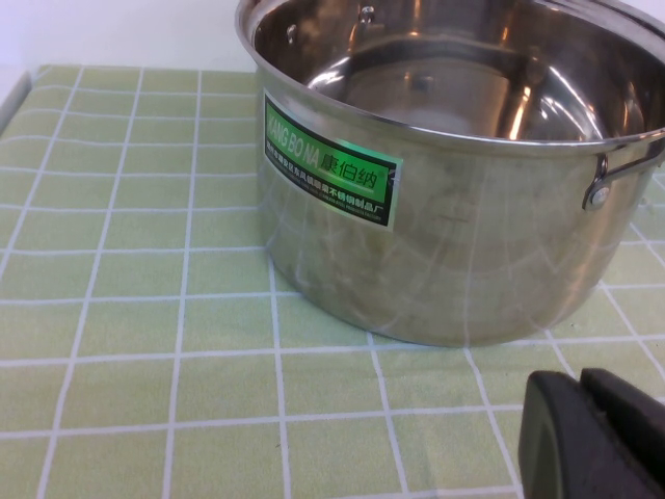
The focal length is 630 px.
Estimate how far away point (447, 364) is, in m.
0.329
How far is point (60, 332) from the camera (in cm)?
32.8
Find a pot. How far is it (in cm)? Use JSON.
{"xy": [457, 187], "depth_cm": 26.3}
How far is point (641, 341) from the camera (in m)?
0.352
